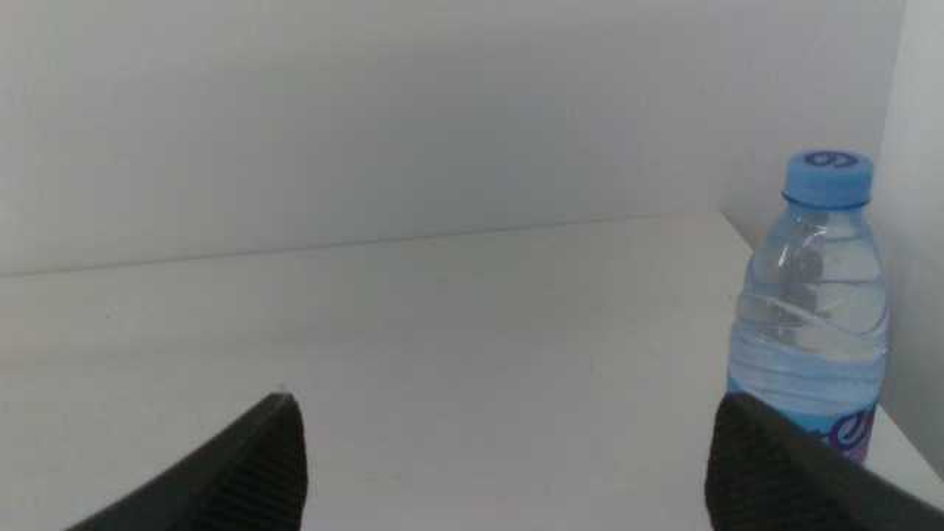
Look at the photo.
Input: How far away from the fingertips is the bottle (centimeters)?
Output: Estimated at 19.9 cm.
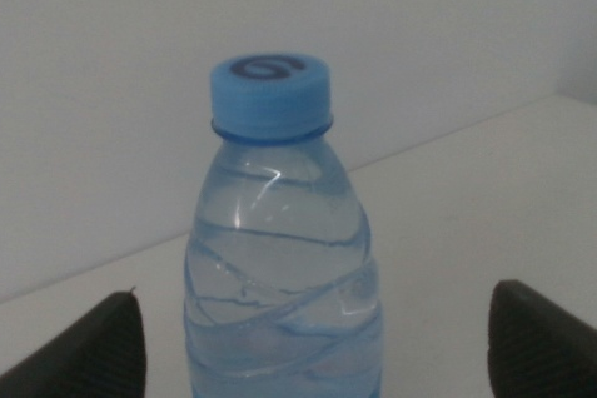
Input: How far away from the fingertips is the bottle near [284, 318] (centimeters)?
Output: Estimated at 18.7 cm.
